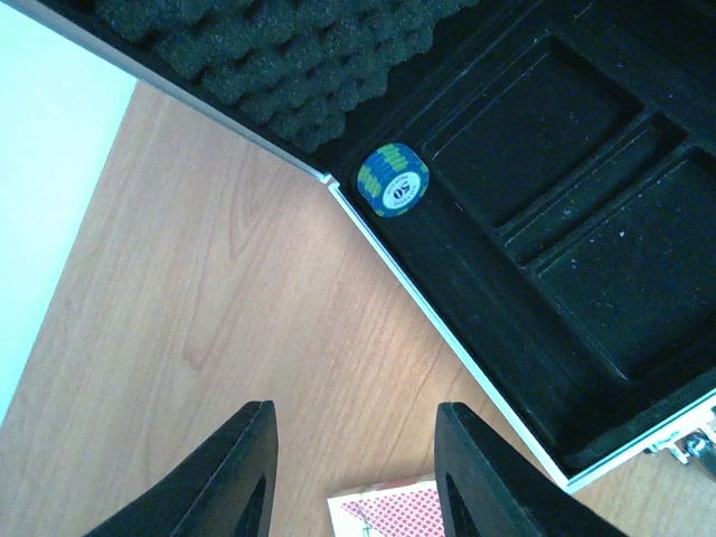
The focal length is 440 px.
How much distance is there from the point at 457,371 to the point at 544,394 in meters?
0.05

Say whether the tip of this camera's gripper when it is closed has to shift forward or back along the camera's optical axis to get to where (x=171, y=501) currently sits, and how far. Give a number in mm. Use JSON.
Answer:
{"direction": "back", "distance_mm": 40}

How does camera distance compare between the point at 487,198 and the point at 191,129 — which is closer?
the point at 487,198

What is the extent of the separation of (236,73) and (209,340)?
217mm

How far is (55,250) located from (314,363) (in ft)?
1.01

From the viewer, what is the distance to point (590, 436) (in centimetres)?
19.4

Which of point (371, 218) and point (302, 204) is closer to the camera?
point (371, 218)

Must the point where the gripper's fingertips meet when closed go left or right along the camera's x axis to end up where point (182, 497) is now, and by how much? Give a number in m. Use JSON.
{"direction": "left", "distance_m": 0.023}

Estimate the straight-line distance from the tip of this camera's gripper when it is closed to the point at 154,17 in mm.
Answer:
135

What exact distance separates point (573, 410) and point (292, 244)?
20.4cm

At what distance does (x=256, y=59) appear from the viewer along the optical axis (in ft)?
0.58

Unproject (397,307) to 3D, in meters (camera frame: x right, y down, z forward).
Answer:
(0.027, 0.023, 0.275)

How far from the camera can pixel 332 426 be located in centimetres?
28.0

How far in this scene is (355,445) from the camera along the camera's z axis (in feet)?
0.89

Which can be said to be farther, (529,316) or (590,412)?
(529,316)

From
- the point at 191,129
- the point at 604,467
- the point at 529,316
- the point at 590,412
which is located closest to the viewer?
the point at 604,467

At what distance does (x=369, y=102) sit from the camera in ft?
0.83

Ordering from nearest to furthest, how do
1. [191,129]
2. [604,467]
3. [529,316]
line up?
[604,467] < [529,316] < [191,129]

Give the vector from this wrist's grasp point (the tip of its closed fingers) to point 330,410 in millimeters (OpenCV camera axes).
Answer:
(-16, 56, 187)

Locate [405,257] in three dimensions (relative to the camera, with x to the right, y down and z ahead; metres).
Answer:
(0.030, -0.008, 0.257)

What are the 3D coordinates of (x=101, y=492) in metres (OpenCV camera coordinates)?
(-0.209, 0.184, 0.358)

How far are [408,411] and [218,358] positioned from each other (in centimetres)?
15.1

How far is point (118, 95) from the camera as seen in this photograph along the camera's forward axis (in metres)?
0.42

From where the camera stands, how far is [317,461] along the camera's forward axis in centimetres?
28.1

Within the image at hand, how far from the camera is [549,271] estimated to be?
23.2 centimetres

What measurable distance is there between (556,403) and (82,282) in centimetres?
41.3

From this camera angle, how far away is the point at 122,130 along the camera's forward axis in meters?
0.42
